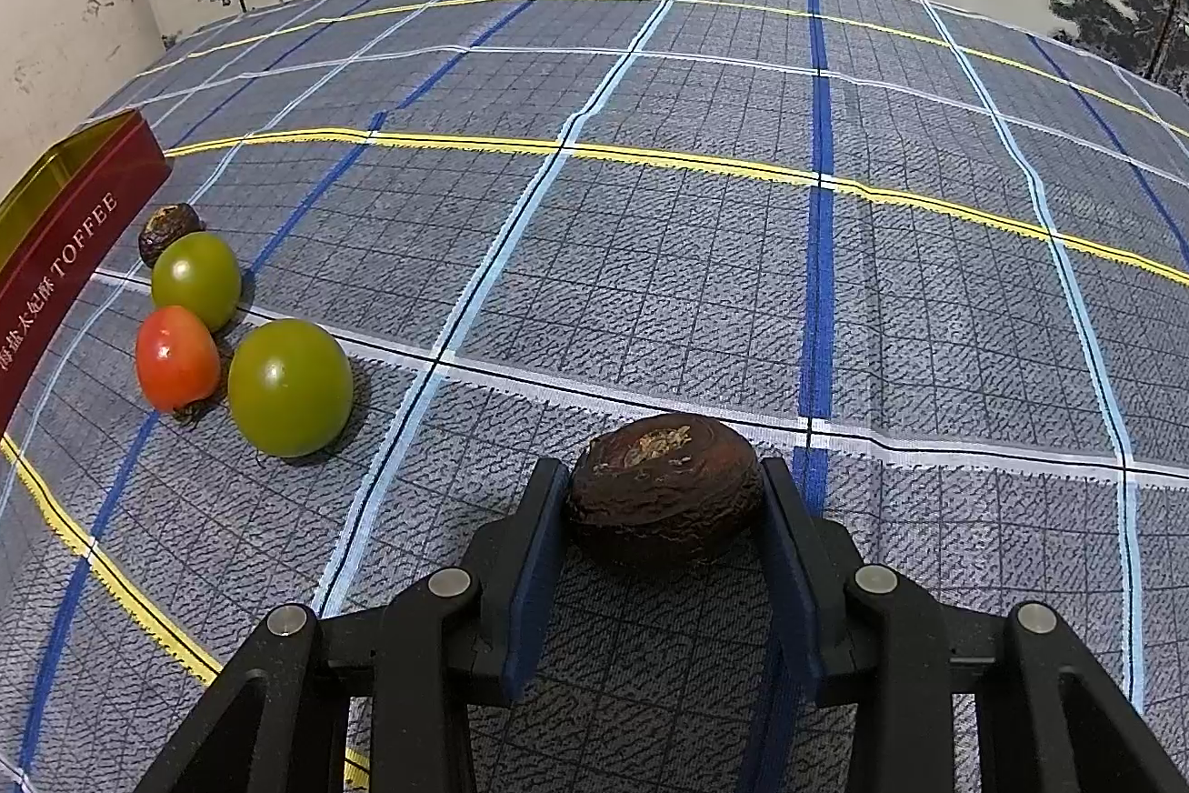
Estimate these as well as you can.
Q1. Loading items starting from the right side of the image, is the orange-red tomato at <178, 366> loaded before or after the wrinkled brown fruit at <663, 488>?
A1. After.

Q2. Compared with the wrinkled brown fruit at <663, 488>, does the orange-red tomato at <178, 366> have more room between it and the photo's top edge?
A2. No.

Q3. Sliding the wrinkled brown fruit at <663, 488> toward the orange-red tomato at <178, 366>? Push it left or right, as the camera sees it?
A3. Left.

